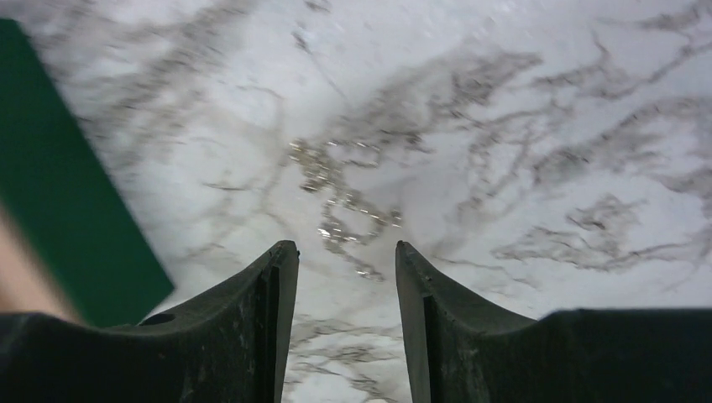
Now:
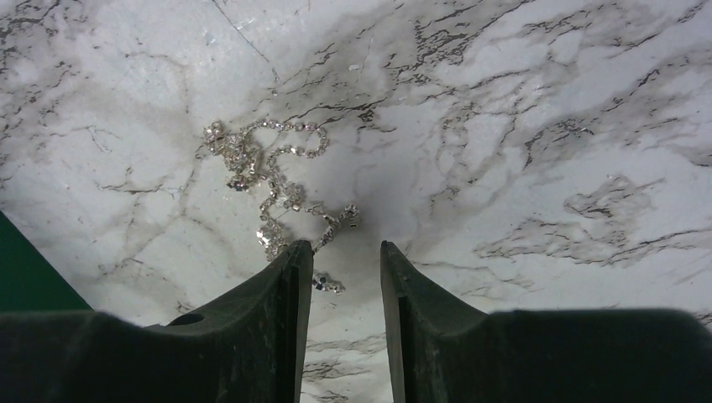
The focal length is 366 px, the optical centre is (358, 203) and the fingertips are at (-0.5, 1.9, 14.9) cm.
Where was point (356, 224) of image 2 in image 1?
[398, 224]
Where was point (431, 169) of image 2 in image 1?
[460, 183]
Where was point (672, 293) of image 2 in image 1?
[659, 299]
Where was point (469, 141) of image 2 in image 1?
[490, 162]
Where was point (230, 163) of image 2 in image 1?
[305, 170]
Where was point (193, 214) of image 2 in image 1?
[270, 209]
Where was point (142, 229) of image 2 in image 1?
[228, 220]
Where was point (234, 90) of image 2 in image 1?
[316, 116]
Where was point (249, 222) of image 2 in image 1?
[313, 218]
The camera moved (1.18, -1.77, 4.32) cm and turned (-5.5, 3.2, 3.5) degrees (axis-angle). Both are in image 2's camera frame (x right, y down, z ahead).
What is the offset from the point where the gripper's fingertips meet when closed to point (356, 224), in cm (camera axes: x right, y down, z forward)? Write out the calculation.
In image 1: (398, 224)
Lens distortion: small
Without the rotation = (398, 224) rotated by (5.5, -3.2, -3.5) degrees = (378, 187)
Shift in y = 187 - 224 = -37 px
Pixels from centre = 187 - 203 = -16 px
Depth = (focal length · move down - pixels from centre · move ahead) / shift = (366 · (-1.77) - (-16) · 4.32) / (-37) = (-647.82 - (-69.12)) / (-37) = -578.7 / (-37) = 15.6 cm
Right of the camera = (x - centre x) · depth / focal length = (356 - 358) · 15.6 / 366 = -0.1 cm
Down from the camera = (y - centre y) · depth / focal length = (224 - 203) · 15.6 / 366 = 0.9 cm
Offset = (right, down, depth) - fingertips = (-0.1, 0.9, 15.6) - (-0.5, 1.9, 14.9) = (0.4, -1.0, 0.7) cm
Would the fingertips close on that exact spot? maybe
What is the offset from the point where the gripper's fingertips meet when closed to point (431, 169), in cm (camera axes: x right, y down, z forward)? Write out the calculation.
In image 1: (460, 183)
Lens distortion: small
Without the rotation = (460, 183) rotated by (5.5, -3.2, -3.5) degrees = (437, 142)
Shift in y = 142 - 169 = -27 px
Pixels from centre = 142 - 203 = -61 px
Depth = (focal length · move down - pixels from centre · move ahead) / shift = (366 · (-1.77) - (-61) · 4.32) / (-27) = (-647.82 - (-263.52)) / (-27) = -384.3 / (-27) = 14.2 cm
Right of the camera = (x - centre x) · depth / focal length = (431 - 358) · 14.2 / 366 = 2.8 cm
Down from the camera = (y - centre y) · depth / focal length = (169 - 203) · 14.2 / 366 = -1.3 cm
Offset = (right, down, depth) - fingertips = (2.8, -1.3, 14.2) - (-0.5, 1.9, 14.9) = (3.3, -3.2, -0.7) cm
Would the fingertips close on that exact spot? no
